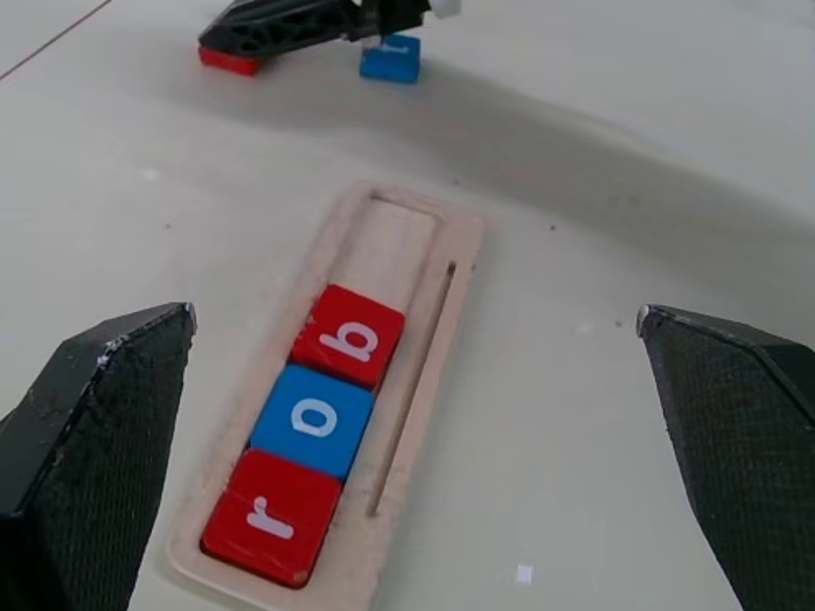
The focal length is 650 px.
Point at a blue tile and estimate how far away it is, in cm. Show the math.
Position in the image: (314, 416)
Edge pixels: (267, 402), (360, 437)
Apparent span = sqrt((360 - 267)**2 + (437 - 402)**2) = 99 px
Actual span ~ 3.1 cm
Depth = focal length * actual span / apparent span = 650 * 3.1 / 99 = 20.4 cm
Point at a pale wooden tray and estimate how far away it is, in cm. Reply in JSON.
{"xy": [398, 246], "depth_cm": 25.8}
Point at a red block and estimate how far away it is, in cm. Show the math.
Position in the image: (273, 514)
Edge pixels: (250, 570), (292, 464)
Apparent span = sqrt((292 - 250)**2 + (570 - 464)**2) = 114 px
Actual span ~ 3.1 cm
Depth = focal length * actual span / apparent span = 650 * 3.1 / 114 = 17.7 cm
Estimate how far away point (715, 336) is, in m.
0.083
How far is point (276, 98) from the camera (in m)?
0.311
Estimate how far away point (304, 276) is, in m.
0.245
